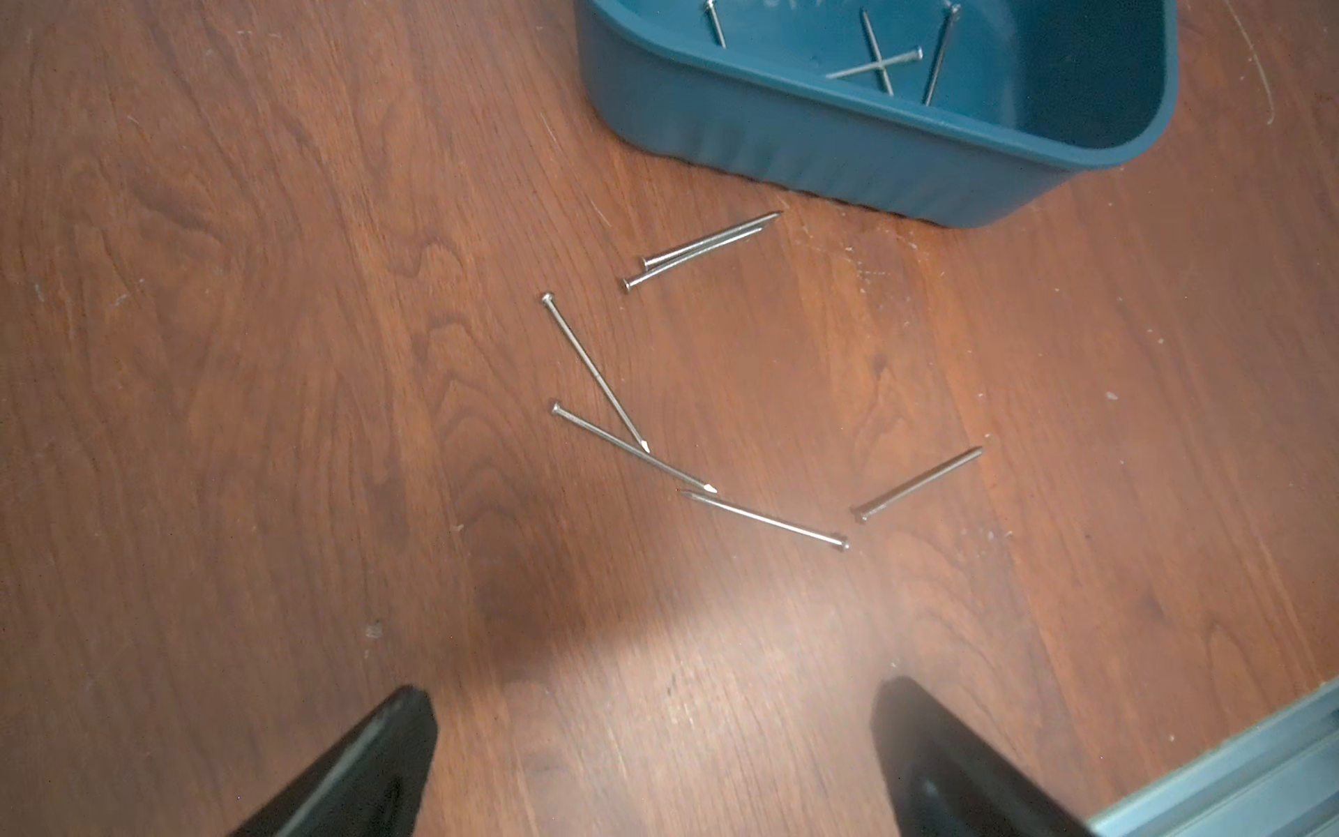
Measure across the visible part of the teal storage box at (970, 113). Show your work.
True size ≈ 22.3 cm
Edges: (598, 113), (1171, 113)
Apparent size = 1171 - 598 = 573 px
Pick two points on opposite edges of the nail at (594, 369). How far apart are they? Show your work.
True size ≈ 7.6 cm
Edges: (544, 294), (648, 450)
Apparent size = √((648 - 544)² + (450 - 294)²) = 187 px
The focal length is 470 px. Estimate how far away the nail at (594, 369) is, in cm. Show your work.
Distance = focal length · true size / apparent size = 470 · 7.6 / 187 = 19.1 cm
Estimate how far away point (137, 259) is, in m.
0.179
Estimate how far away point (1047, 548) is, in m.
0.223
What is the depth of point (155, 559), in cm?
16.6
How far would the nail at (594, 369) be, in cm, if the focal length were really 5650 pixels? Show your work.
Distance = focal length · true size / apparent size = 5650 · 7.6 / 187 = 229.6 cm
